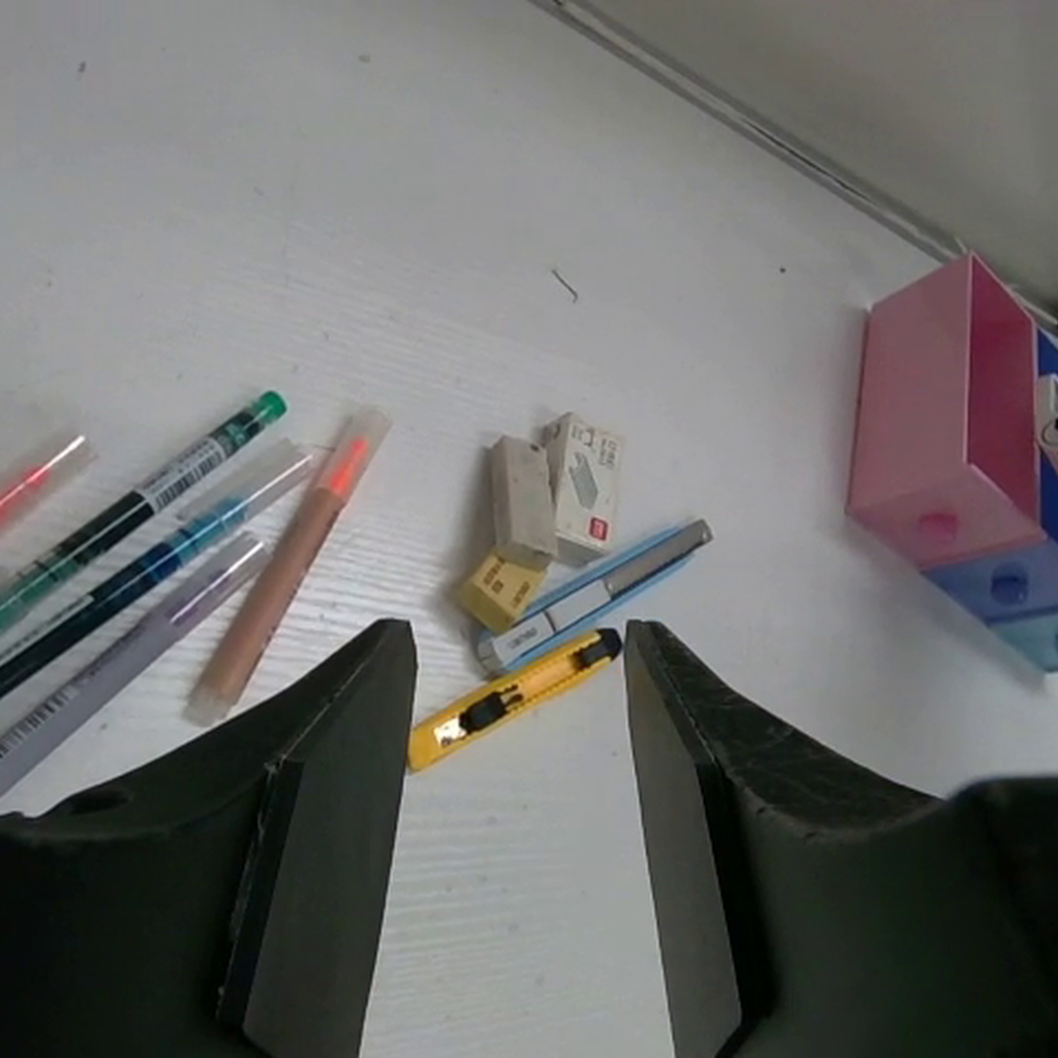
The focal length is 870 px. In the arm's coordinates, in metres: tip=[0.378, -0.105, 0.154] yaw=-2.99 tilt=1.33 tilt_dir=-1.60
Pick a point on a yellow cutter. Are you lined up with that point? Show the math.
Yellow cutter: pixel (508, 699)
Where the gripper would land if it went straight down: (250, 743)
Error right in the picture ≈ 0.089 m
Error up in the picture ≈ 0.023 m
Picture right, in the arm's axes = (cos(yaw), sin(yaw)) = (cos(-2.99), sin(-2.99)) = (-0.989, -0.151)
Picture up, in the arm's axes = (-sin(yaw), cos(yaw)) = (0.151, -0.989)
Move = error right × picture right + error up × picture up = 0.089 × (-0.989, -0.151) + 0.023 × (0.151, -0.989) = (-0.085, -0.036) m
Goal = tip + move = (0.378, -0.105) + (-0.085, -0.036) = (0.293, -0.141) m
Length of the move = √((-0.085)² + (-0.036)²) = 0.092 m
Lined up (within 0.02 m)? 0.092 ≥ 0.02, so no
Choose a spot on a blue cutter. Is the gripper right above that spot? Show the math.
Blue cutter: pixel (600, 596)
Where the gripper would land if it went straight down: (250, 743)
Error right in the picture ≈ 0.130 m
Error up in the picture ≈ 0.069 m
Picture right, in the arm's axes = (cos(yaw), sin(yaw)) = (cos(-2.99), sin(-2.99)) = (-0.989, -0.151)
Picture up, in the arm's axes = (-sin(yaw), cos(yaw)) = (0.151, -0.989)
Move = error right × picture right + error up × picture up = 0.130 × (-0.989, -0.151) + 0.069 × (0.151, -0.989) = (-0.118, -0.088) m
Goal = tip + move = (0.378, -0.105) + (-0.118, -0.088) = (0.260, -0.193) m
Length of the move = √((-0.118)² + (-0.088)²) = 0.147 m
Lined up (within 0.02 m)? 0.147 ≥ 0.02, so no
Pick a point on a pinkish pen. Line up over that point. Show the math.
Pinkish pen: pixel (292, 563)
Where the gripper would land if it went straight down: (250, 743)
Error right in the picture ≈ 0.003 m
Error up in the picture ≈ 0.055 m
Picture right, in the arm's axes = (cos(yaw), sin(yaw)) = (cos(-2.99), sin(-2.99)) = (-0.989, -0.151)
Picture up, in the arm's axes = (-sin(yaw), cos(yaw)) = (0.151, -0.989)
Move = error right × picture right + error up × picture up = 0.003 × (-0.989, -0.151) + 0.055 × (0.151, -0.989) = (0.005, -0.055) m
Goal = tip + move = (0.378, -0.105) + (0.005, -0.055) = (0.383, -0.160) m
Length of the move = √(0.005² + (-0.055)²) = 0.055 m
Lined up already (within 0.02 m)? 0.055 ≥ 0.02, so no
